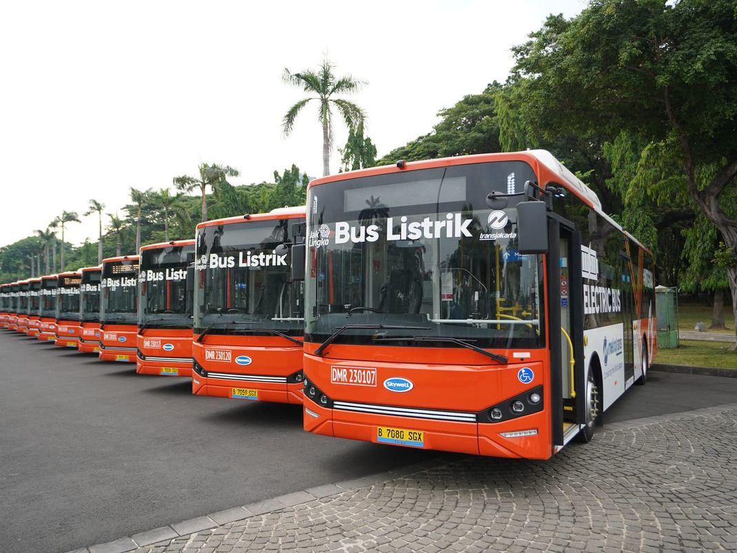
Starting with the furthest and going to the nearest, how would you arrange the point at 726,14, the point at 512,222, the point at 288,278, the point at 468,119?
1. the point at 468,119
2. the point at 726,14
3. the point at 288,278
4. the point at 512,222

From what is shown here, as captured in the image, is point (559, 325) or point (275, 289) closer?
point (559, 325)

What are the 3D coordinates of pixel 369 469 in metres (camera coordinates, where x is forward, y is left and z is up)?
(6.18, -0.01, -2.04)

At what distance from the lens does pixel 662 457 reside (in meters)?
6.35

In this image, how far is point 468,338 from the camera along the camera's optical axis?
515 cm

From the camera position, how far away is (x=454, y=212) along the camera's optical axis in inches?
211

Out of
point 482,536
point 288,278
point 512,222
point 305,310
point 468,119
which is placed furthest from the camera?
point 468,119

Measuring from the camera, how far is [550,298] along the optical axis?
16.9 ft

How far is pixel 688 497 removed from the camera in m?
5.12

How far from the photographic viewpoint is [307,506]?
195 inches

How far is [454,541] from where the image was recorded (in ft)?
13.8

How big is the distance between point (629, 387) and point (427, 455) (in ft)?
16.9

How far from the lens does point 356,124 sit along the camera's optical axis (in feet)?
82.7

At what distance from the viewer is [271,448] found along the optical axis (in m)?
7.10

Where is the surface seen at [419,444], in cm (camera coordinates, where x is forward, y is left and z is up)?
(532, -46, -152)

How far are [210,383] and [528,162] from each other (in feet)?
18.7

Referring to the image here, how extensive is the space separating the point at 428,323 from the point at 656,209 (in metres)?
29.9

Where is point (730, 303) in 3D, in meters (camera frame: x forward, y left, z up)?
(42.93, -26.33, -1.99)

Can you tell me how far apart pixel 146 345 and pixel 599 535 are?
9.58 meters

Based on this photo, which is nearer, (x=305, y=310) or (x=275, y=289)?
(x=305, y=310)

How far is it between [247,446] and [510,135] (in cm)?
2124

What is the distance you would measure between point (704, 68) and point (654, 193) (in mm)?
9062
